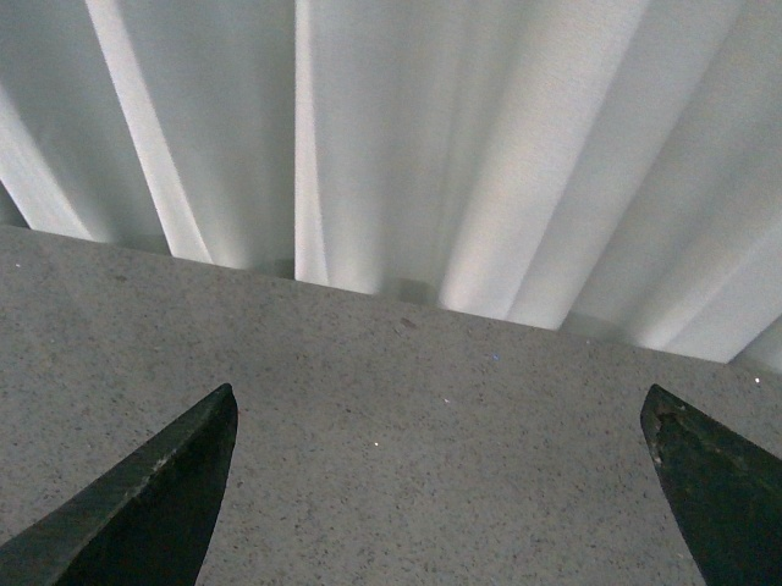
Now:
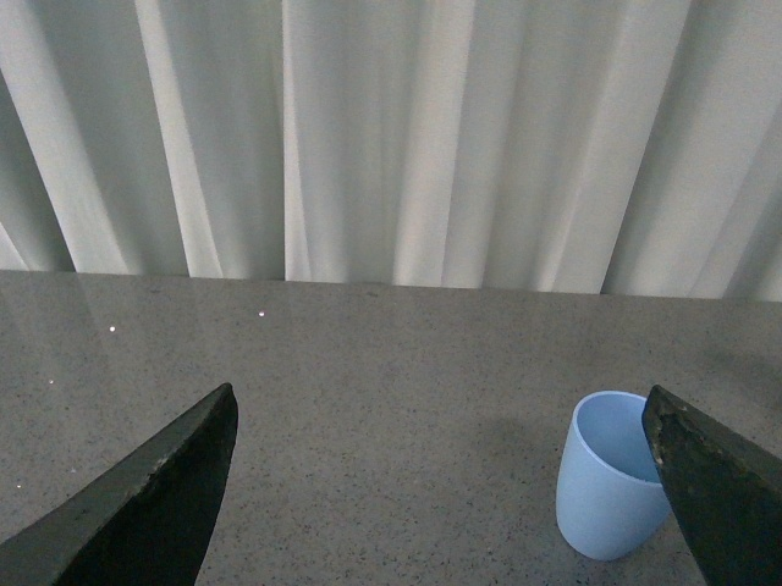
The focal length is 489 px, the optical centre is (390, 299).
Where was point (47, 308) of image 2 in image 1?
out of view
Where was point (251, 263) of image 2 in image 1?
[249, 254]
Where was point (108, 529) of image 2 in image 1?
on the gripper
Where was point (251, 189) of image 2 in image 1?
[250, 157]
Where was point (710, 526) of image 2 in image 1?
on the gripper
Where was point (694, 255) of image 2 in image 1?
out of view
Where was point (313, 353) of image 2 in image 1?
[310, 429]
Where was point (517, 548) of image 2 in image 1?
out of view
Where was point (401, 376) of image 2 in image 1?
[426, 498]
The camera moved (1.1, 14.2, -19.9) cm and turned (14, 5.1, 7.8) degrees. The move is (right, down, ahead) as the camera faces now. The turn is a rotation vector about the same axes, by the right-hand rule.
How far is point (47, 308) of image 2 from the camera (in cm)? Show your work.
In image 1: out of view, so can't triangulate
Depth by eye ≈ 60.4 cm
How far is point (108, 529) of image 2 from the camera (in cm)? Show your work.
In image 1: it moves with the camera, so can't triangulate
Depth by eye ≈ 6.2 cm
